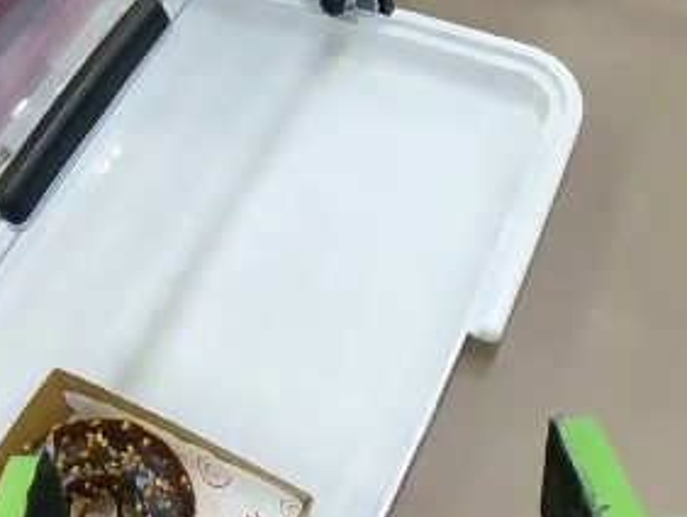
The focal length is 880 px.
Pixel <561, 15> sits 541 millimetres from the camera.
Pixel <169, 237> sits 475 millimetres from the camera.
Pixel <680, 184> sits 476 millimetres from the camera.
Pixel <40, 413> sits 405 millimetres from the camera.
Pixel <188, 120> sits 512 millimetres from the camera.
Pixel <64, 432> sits 391 millimetres from the camera.
